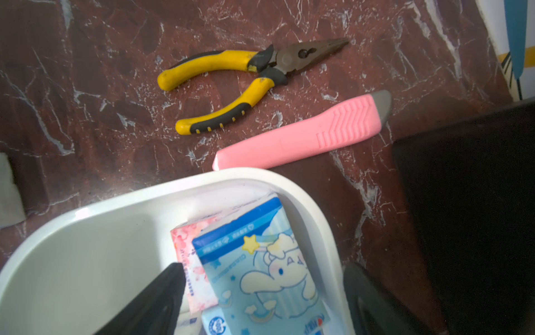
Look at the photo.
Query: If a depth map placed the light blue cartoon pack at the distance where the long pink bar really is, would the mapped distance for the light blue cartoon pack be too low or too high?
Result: too high
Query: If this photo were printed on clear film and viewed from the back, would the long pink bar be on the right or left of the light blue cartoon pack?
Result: left
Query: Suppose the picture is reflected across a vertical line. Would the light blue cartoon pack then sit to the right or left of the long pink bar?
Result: right
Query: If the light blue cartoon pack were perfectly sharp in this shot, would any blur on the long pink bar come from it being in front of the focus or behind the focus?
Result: behind the focus
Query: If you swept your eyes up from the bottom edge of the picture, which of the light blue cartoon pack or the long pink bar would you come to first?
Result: the light blue cartoon pack
